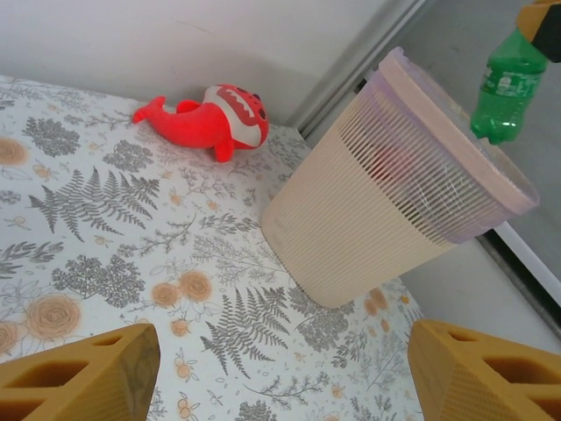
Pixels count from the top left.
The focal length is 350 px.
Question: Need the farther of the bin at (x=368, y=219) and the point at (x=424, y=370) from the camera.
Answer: bin at (x=368, y=219)

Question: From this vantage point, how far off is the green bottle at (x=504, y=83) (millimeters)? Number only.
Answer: 400

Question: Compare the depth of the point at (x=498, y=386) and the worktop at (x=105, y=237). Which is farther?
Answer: worktop at (x=105, y=237)

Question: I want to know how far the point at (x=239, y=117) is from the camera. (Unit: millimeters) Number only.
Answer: 559

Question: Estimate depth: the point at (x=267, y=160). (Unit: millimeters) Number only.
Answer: 691

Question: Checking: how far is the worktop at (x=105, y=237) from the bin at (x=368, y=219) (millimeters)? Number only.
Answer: 302

